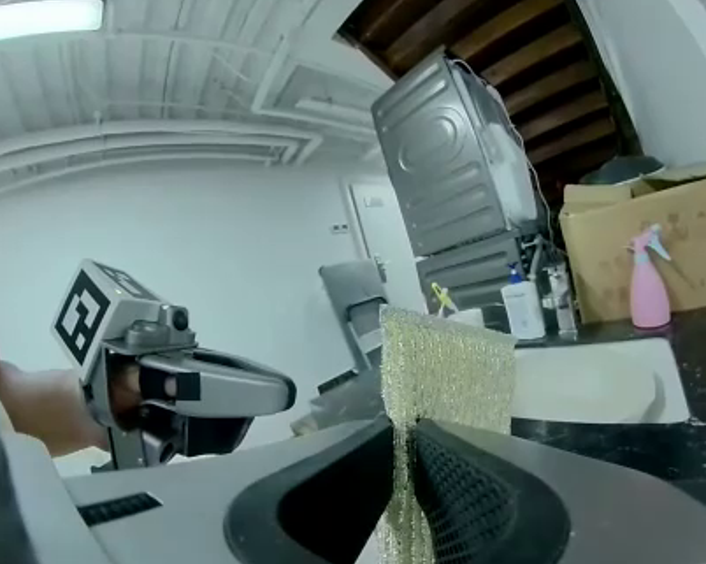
How far away from the viewer does the point at column 232, row 169 sit, in millimetres? The depth is 2301 millimeters.
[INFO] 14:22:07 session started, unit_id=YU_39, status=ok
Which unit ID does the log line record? YU_39
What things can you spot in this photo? There are two grippers, a shiny mesh cloth, spray and pump bottles, a cardboard box, a chair and a large grey metal appliance.
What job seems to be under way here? It looks like a cleaning task, with a gripper holding up a scrubbing cloth near a white basin or tray.
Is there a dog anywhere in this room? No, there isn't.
